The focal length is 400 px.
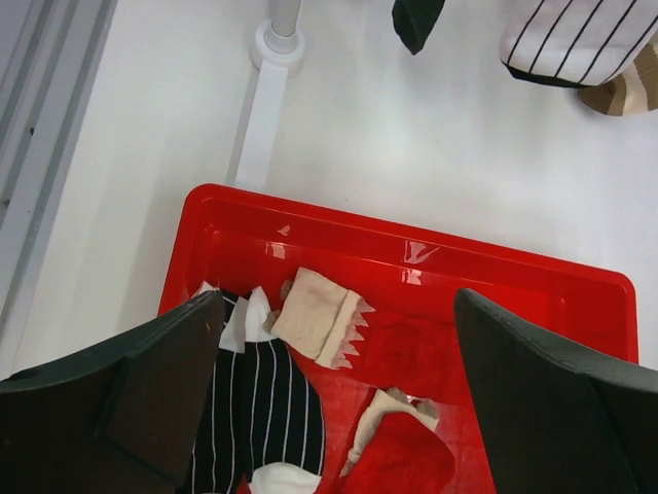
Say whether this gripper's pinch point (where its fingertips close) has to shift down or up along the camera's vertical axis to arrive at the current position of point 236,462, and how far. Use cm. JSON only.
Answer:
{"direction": "down", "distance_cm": 16.2}

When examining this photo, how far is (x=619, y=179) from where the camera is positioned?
529 millimetres

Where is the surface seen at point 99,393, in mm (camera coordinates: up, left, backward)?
(-27, 44, -74)

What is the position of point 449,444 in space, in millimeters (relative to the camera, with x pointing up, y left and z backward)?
(-195, -115, -397)

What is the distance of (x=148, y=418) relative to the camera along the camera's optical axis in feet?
0.302

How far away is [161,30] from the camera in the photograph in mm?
421

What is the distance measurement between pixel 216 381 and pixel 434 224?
27.6cm

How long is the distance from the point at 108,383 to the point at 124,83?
0.411m

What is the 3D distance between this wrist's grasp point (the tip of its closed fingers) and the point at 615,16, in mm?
240

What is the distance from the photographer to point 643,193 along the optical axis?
0.533 meters

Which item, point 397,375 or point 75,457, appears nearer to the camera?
point 75,457

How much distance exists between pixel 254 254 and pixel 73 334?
0.556ft

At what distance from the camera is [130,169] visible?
15.10 inches

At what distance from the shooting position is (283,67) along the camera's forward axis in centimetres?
42.4

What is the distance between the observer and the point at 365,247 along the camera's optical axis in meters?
0.387

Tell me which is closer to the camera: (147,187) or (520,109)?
(147,187)

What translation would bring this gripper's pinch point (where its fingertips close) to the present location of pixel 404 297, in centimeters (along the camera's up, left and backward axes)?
(-3.3, -7.2, -26.9)

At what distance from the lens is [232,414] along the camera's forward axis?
1.135 ft

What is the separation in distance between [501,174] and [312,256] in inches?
10.15

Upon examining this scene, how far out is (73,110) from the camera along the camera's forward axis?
15.14 inches

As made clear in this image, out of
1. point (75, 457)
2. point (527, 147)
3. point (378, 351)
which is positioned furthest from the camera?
point (527, 147)

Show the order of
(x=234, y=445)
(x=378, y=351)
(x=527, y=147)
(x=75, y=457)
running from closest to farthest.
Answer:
1. (x=75, y=457)
2. (x=234, y=445)
3. (x=378, y=351)
4. (x=527, y=147)

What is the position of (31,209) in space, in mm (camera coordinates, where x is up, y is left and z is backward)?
(34, 273, -358)

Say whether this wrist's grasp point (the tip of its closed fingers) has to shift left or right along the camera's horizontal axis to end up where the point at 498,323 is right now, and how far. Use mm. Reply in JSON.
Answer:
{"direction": "right", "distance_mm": 43}

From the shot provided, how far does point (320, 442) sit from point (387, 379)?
86 millimetres

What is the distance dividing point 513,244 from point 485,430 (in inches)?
15.46
